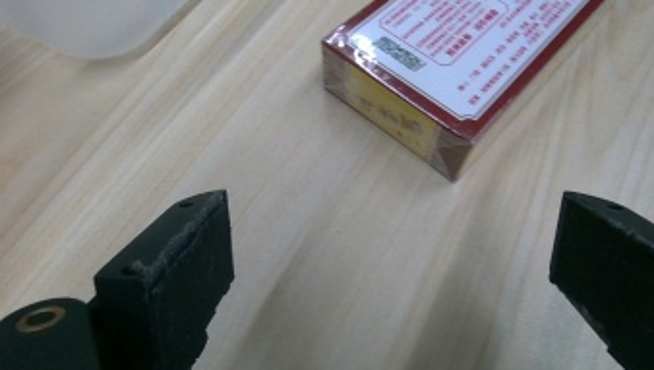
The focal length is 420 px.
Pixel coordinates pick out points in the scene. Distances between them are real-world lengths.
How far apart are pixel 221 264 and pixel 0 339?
0.04 m

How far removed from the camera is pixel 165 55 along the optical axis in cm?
16.7

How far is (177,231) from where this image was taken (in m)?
0.08

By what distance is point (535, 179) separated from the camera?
5.40 inches

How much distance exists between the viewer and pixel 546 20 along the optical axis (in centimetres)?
13.7

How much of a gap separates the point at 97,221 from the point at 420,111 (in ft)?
0.34

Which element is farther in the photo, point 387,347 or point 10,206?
point 10,206

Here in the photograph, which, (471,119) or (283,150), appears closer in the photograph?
(471,119)

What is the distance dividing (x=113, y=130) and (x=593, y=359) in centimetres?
16.8

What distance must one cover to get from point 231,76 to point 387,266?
9.2cm

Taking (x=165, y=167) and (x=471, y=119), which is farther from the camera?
(x=165, y=167)

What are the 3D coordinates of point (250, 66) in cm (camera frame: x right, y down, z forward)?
(-2.9, -4.5, 16.3)

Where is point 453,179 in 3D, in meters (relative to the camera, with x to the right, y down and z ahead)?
(0.042, -0.002, 0.135)

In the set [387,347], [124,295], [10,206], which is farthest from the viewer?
[10,206]

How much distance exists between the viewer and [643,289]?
0.07m

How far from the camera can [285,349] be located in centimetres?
11.6

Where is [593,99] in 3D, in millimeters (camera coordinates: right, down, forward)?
(101, -32, 152)

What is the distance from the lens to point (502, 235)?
5.06 inches

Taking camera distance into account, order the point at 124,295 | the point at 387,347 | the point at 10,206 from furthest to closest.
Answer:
the point at 10,206
the point at 387,347
the point at 124,295

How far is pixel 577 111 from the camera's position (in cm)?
14.9

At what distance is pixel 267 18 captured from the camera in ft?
0.57

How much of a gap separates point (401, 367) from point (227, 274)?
0.180 ft

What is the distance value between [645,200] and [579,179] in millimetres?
22
